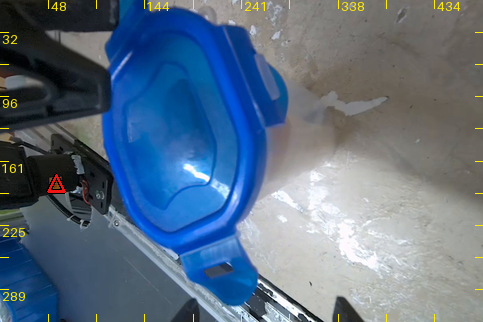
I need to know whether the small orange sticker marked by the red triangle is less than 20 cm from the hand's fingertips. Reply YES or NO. NO
